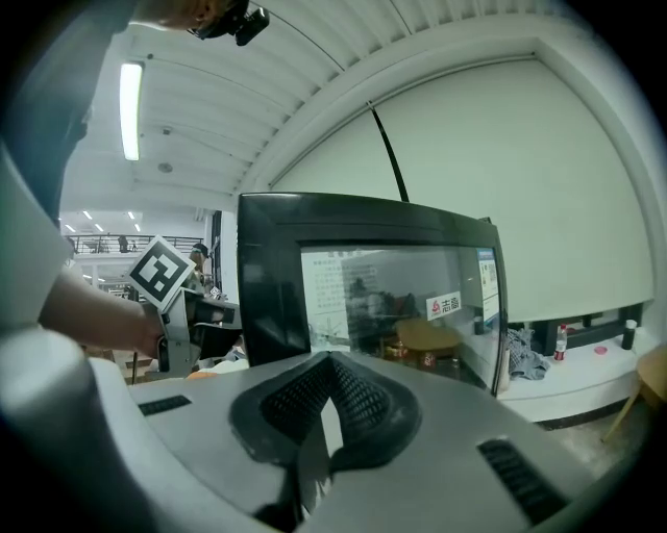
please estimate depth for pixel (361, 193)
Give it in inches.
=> Estimated at 45.7 in.
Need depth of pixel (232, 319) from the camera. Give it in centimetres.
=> Its depth is about 17.2 cm.
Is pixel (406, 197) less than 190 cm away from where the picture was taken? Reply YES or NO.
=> YES
